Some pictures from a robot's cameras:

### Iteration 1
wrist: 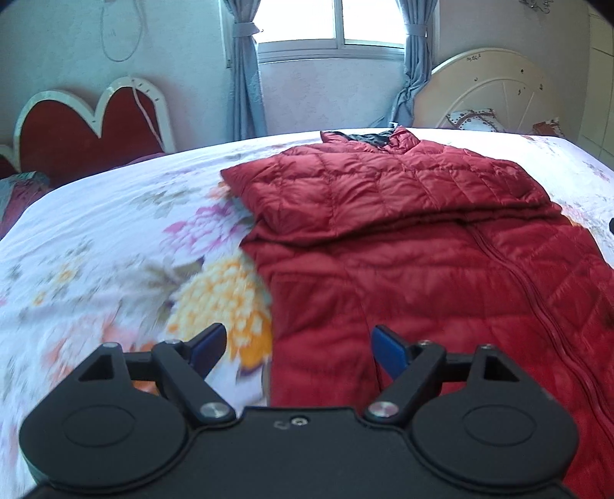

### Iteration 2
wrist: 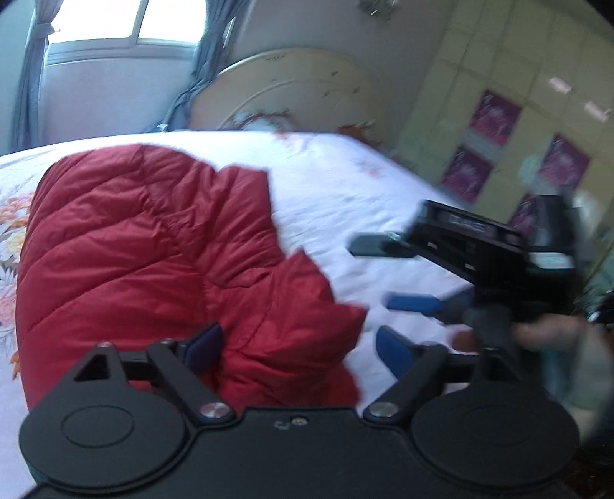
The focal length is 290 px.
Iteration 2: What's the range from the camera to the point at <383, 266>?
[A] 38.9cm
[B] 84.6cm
A
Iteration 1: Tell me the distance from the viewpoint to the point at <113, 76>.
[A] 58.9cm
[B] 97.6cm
B
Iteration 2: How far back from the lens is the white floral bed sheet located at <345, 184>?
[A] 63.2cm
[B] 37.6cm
A
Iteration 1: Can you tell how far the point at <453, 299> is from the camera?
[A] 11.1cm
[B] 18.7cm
B
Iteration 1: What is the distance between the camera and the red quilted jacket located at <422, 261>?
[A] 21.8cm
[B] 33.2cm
A
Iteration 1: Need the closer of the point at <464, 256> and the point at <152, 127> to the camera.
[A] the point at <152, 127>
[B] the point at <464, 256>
B
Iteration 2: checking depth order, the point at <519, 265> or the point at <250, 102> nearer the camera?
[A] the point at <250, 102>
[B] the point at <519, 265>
B
